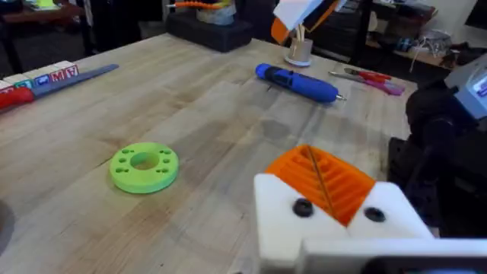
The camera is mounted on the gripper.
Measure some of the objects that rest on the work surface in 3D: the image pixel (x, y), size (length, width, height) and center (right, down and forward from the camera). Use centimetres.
- green plastic ring: [145, 167]; [8.6, 8.1, 2.0]; [-13.4, 4.4, 38.0] cm

